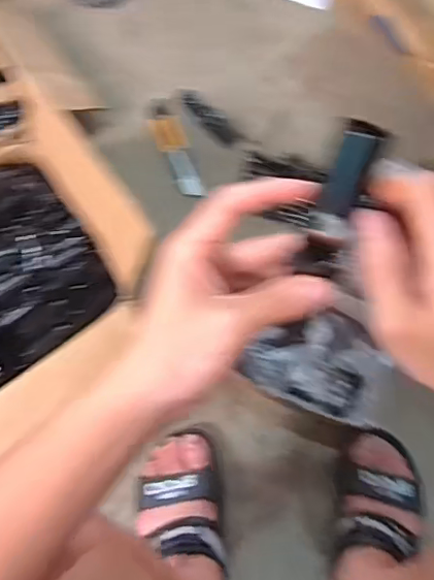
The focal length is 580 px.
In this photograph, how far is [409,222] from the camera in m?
0.303

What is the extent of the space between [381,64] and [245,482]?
682 millimetres

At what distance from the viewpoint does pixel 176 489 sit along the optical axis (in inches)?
30.56

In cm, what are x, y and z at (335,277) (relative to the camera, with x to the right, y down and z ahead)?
(7.1, -0.9, 34.9)

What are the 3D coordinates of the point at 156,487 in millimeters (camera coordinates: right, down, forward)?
(-76, 242, 781)

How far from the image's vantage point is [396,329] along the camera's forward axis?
31.7 centimetres

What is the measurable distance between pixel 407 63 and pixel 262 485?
2.231 feet

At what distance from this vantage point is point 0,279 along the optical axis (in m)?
0.728

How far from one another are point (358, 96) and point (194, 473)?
2.141 ft

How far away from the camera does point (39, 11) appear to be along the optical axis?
1063mm

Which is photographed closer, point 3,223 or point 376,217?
point 376,217

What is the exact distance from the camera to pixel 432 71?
883 mm

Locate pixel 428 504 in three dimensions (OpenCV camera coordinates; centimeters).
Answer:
(26.8, 26.4, 78.5)

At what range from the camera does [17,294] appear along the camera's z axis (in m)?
0.719

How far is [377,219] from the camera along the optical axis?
310 mm

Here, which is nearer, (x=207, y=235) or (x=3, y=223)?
(x=207, y=235)

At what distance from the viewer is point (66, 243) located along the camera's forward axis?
73.8 cm

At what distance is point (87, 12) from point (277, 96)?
41.5cm

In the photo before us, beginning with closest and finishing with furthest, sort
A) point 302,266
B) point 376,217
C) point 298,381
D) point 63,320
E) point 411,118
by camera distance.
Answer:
point 376,217, point 302,266, point 63,320, point 298,381, point 411,118

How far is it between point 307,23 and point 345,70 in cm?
11.6

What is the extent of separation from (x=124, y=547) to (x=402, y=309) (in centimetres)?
25.4

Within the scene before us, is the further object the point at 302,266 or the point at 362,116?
the point at 362,116

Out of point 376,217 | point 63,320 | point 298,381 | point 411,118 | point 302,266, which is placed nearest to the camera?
point 376,217
